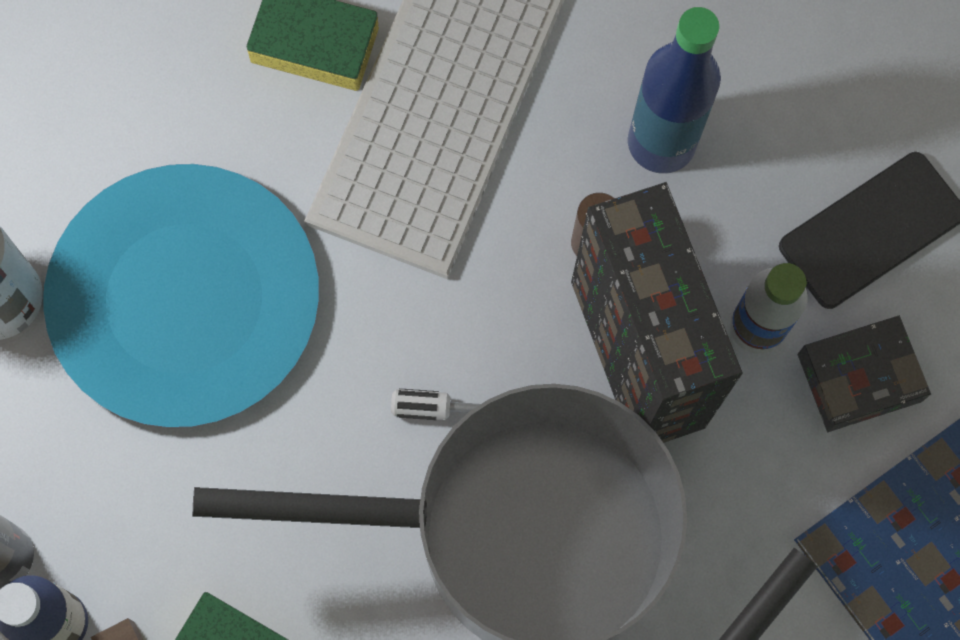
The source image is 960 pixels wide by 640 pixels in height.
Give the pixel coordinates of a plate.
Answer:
(181, 295)

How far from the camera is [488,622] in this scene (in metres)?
1.381

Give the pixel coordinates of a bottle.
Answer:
[769,308]

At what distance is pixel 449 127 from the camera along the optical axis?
1483mm

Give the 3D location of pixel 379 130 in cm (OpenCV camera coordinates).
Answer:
(-8.6, -16.1, 147.8)

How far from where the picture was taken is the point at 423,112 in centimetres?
148.3

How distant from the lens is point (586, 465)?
1416 millimetres

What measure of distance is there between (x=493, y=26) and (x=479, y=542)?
0.448 m

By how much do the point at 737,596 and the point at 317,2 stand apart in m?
0.612

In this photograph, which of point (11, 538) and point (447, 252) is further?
point (447, 252)

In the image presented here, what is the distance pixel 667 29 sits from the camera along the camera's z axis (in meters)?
1.526

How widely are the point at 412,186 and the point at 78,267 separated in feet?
0.940

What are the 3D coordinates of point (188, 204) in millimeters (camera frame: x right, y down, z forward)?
(-246, -98, 1465)

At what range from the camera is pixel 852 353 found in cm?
141.7

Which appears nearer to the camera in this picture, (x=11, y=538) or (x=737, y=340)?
(x=11, y=538)

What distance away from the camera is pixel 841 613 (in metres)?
1.392

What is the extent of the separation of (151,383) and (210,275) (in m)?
0.104

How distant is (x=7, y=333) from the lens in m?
1.425

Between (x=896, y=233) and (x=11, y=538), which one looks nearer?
(x=11, y=538)
